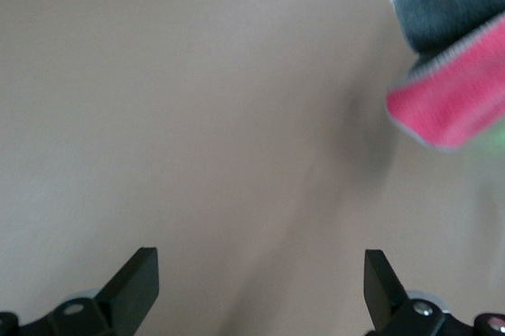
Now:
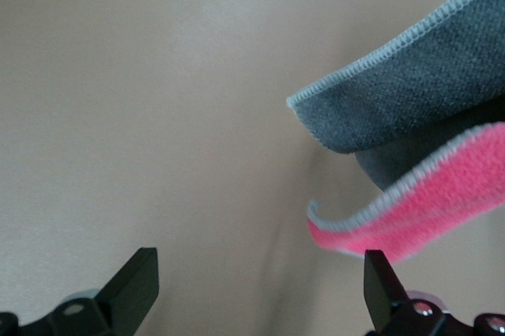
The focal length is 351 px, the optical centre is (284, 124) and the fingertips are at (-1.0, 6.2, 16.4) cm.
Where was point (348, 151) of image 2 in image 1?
[418, 48]
